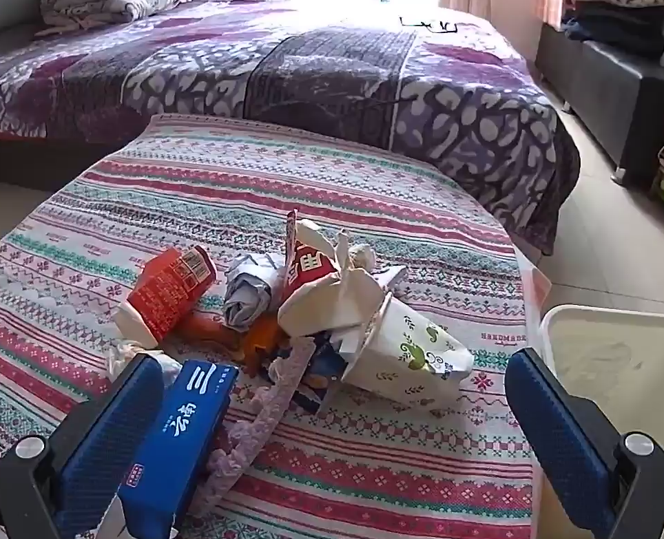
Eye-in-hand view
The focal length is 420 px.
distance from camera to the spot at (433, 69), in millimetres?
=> about 704 millimetres
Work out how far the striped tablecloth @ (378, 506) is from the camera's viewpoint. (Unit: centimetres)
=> about 24 centimetres
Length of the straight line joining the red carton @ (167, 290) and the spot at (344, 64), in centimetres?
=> about 56 centimetres
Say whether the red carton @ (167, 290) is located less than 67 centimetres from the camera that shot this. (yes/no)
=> yes
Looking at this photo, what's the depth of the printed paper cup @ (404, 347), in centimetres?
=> about 28 centimetres
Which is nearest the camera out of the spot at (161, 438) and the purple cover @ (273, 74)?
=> the spot at (161, 438)
